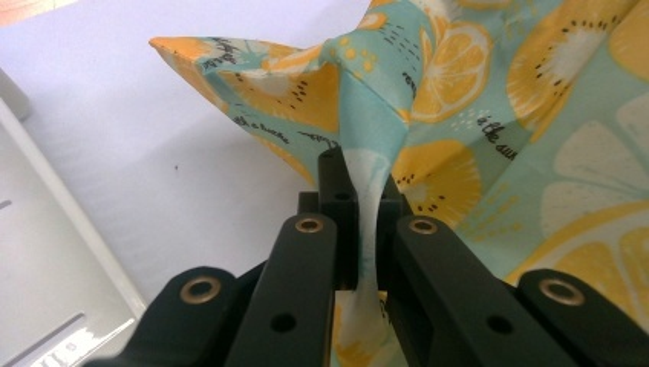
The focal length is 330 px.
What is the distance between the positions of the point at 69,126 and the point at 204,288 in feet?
0.530

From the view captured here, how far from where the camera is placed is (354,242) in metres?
0.090

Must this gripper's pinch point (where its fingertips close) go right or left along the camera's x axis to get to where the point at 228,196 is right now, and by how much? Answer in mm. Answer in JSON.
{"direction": "left", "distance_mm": 55}

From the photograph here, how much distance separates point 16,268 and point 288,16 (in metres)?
0.211

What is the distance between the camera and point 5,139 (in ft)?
0.522

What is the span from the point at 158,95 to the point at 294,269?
16.8 centimetres

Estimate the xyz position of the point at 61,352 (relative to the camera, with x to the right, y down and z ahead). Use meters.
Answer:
(-0.104, 0.067, 0.131)

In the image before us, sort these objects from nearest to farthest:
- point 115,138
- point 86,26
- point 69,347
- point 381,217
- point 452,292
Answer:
point 452,292 → point 381,217 → point 69,347 → point 115,138 → point 86,26

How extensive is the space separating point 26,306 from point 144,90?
0.387ft

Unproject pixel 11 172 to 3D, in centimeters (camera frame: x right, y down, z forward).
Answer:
(-14.6, -0.5, 15.4)

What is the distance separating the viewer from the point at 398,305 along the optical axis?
0.079 metres

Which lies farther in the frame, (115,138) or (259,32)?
(259,32)

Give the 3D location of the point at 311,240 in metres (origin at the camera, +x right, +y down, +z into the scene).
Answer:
(-0.003, 0.013, 0.073)

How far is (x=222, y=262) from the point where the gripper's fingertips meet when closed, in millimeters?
85

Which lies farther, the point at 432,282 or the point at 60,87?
the point at 60,87

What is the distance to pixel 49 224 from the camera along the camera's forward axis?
5.84 inches

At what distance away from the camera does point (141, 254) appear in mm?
153

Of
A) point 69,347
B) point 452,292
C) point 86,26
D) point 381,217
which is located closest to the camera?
point 452,292

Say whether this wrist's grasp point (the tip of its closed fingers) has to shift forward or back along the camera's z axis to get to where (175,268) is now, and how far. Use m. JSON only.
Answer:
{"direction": "forward", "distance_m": 0.046}

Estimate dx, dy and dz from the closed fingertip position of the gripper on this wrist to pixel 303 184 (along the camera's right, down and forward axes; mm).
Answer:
(-16, 5, 77)

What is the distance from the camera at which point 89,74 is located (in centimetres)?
18.6

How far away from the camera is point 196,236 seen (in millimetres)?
161

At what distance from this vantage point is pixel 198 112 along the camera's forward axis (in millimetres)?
190

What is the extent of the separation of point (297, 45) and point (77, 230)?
0.551ft

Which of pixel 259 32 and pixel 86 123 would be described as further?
pixel 259 32

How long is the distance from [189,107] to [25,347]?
0.426ft

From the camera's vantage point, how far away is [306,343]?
48mm
